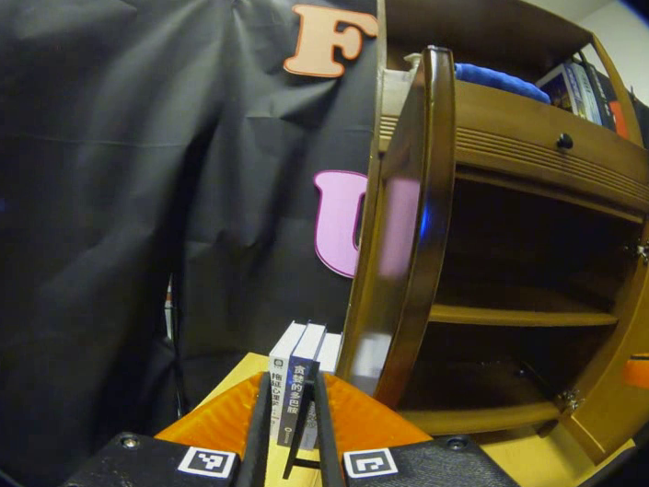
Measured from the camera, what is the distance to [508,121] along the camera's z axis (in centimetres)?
31.8

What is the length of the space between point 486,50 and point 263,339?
1181 millimetres

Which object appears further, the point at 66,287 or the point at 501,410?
the point at 501,410

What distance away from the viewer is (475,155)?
0.328 meters

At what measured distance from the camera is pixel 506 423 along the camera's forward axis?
0.424 m

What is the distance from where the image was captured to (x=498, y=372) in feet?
2.174

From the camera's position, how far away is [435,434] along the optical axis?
438mm

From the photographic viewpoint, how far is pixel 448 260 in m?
0.683

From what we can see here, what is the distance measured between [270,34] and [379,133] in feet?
2.182

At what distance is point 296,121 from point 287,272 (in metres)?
0.450

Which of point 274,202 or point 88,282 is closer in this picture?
point 88,282

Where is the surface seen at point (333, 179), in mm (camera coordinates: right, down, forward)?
(24, -181, 713)

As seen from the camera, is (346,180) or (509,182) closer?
(509,182)

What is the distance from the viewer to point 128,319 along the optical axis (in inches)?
17.82

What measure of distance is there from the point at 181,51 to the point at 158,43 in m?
0.071

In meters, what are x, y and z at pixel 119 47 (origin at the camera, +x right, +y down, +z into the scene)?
(-0.382, -0.433, 0.336)

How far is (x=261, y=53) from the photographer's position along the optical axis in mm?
667
